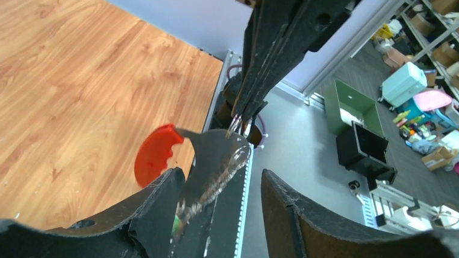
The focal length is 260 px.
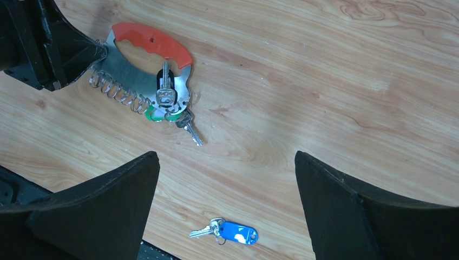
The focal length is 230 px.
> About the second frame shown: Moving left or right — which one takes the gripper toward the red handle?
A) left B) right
A) left
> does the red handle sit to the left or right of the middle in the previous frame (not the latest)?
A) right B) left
B) left
